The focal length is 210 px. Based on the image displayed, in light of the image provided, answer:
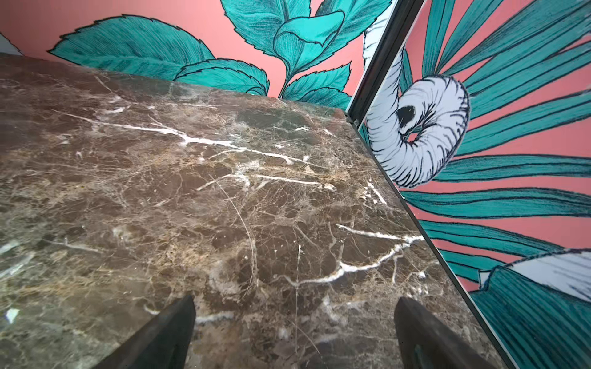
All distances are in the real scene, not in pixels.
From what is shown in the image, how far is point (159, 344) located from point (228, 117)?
293 millimetres

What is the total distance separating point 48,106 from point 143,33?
17.3cm

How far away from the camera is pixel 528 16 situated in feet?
0.747

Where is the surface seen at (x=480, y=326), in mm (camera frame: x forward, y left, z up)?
(199, -181, -123)

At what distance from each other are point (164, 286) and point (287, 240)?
0.347 feet

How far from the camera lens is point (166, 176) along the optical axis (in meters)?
0.217

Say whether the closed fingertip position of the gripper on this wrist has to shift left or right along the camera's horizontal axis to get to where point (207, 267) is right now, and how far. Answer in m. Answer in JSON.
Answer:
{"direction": "left", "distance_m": 0.070}

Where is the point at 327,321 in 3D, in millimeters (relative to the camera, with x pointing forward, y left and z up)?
(167, -28, -99)

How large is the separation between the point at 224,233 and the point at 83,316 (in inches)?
3.95

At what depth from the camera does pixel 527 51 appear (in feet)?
0.746

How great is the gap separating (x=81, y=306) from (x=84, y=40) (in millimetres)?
384

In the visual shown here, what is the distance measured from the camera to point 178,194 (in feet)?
0.679

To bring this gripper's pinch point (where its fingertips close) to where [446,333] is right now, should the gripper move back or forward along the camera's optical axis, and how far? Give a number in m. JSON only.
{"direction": "back", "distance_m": 0.026}

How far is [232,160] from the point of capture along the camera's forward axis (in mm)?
257

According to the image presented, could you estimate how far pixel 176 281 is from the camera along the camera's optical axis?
15.8cm

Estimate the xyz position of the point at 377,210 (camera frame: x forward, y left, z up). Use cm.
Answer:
(26.8, -10.9, -2.4)

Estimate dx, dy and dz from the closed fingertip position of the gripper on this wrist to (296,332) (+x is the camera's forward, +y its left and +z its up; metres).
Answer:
(0.063, -0.004, -0.050)

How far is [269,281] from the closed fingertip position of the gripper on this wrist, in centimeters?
8.7

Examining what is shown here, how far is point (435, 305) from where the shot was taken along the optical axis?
0.661 feet

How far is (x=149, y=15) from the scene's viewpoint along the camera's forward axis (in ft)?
1.032

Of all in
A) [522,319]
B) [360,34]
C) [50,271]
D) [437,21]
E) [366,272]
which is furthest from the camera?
[360,34]

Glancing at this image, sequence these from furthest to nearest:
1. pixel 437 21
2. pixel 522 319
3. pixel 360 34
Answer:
pixel 360 34 > pixel 437 21 > pixel 522 319

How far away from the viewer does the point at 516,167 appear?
0.767 ft

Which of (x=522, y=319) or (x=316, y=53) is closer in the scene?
(x=522, y=319)

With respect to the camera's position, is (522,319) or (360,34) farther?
(360,34)

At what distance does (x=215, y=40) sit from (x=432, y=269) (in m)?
0.447

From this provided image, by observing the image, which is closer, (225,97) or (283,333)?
(283,333)
